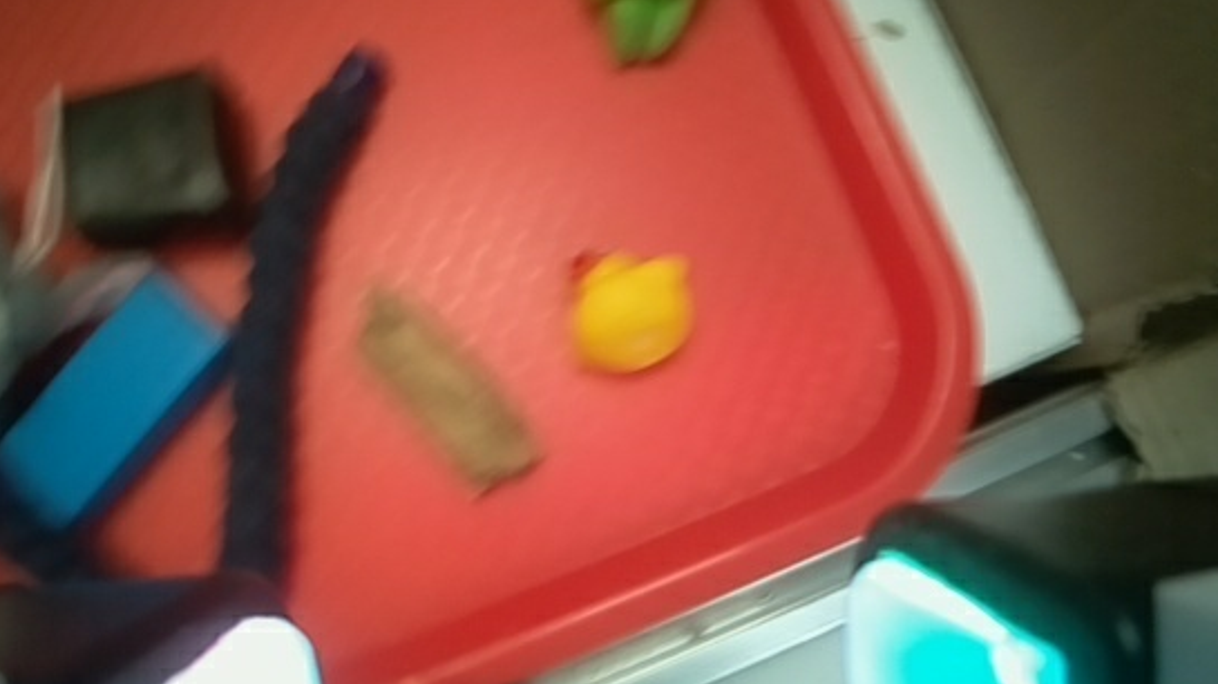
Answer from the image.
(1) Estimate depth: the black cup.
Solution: It's 19.5 centimetres away.
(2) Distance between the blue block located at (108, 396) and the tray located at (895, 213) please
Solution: roughly 23.1 centimetres
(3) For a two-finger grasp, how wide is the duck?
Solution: It's about 3.6 centimetres across.
